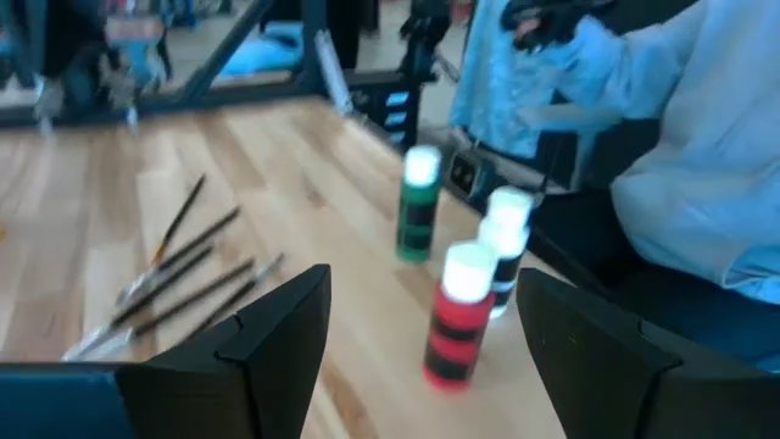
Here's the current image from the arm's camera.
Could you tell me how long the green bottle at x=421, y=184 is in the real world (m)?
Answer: Approximately 0.105 m
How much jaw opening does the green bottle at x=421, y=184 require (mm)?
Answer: Approximately 30 mm
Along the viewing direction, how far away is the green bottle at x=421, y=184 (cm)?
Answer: Approximately 31.6 cm
